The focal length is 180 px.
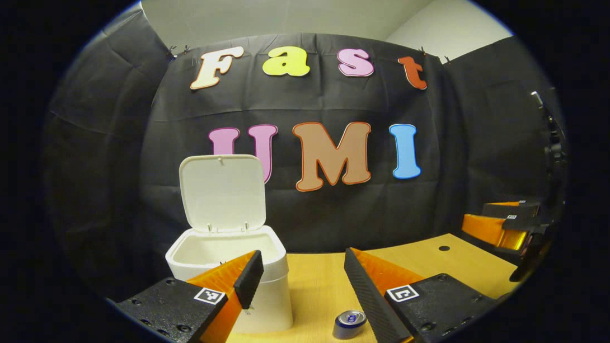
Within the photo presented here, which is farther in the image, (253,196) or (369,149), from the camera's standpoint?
(369,149)

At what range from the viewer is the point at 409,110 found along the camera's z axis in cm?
68.9

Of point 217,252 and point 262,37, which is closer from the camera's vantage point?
point 217,252

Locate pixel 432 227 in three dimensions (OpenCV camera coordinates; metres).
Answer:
(0.679, 0.343, 0.716)

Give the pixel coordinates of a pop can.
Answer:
[348,323]

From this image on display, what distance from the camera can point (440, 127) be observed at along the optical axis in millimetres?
665

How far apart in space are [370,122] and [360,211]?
44.7 cm

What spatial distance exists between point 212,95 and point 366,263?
0.904 metres

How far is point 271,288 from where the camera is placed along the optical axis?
23.3 cm

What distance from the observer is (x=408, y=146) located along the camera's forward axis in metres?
0.703

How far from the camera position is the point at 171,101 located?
67.1 cm

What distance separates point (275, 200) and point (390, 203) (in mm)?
515

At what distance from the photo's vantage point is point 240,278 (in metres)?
0.091

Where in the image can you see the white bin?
(272, 300)

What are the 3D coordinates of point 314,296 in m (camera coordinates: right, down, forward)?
(0.028, 0.426, 0.402)

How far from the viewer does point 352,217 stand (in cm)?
75.0

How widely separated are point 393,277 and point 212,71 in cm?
105.1

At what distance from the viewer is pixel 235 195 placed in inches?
14.59
